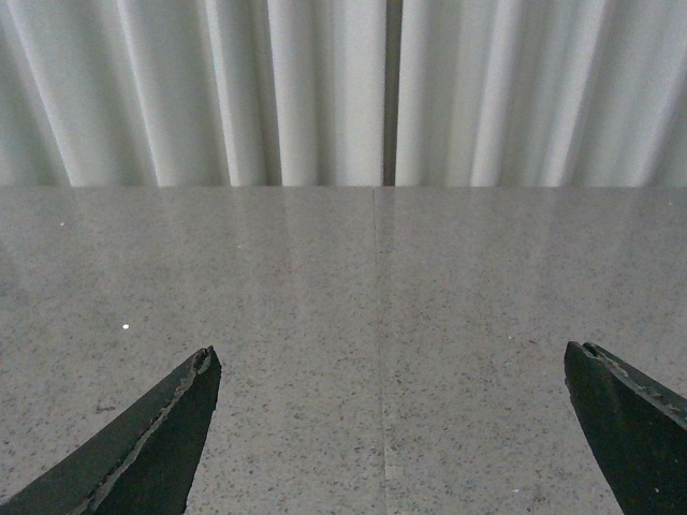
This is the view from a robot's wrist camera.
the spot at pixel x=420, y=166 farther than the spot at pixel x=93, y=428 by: 38.0 centimetres.
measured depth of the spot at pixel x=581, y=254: 47.4 centimetres.
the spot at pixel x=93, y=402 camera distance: 29.6 centimetres.
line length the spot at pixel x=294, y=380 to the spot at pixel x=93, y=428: 13.4 centimetres.
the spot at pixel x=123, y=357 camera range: 33.4 centimetres.
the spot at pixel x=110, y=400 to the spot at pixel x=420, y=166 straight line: 51.8 centimetres.
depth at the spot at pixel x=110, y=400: 29.7 centimetres.
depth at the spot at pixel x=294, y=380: 31.3 centimetres.
